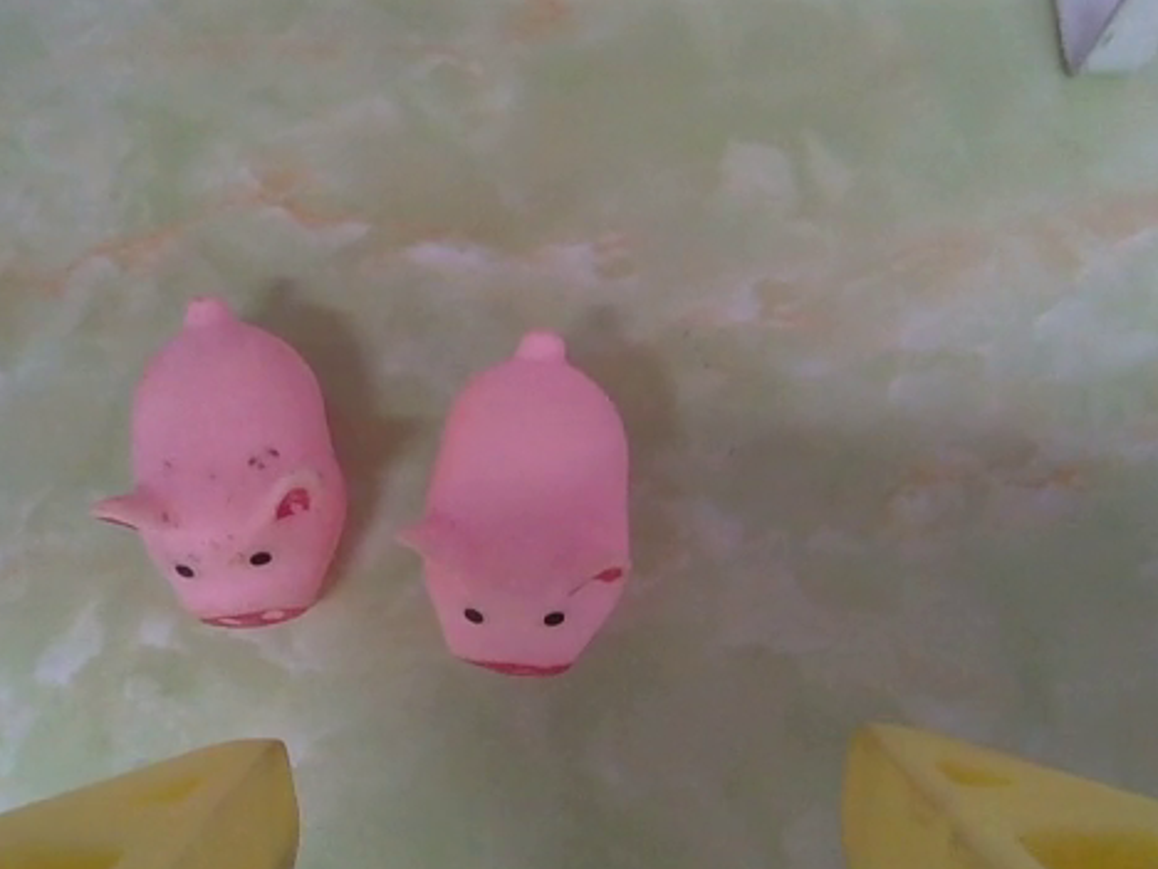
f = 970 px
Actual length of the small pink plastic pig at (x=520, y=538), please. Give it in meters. 0.045
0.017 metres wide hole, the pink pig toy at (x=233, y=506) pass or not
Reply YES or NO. NO.
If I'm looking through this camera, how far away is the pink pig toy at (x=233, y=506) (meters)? 0.139
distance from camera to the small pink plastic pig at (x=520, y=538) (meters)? 0.134
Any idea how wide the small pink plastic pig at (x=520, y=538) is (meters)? 0.030
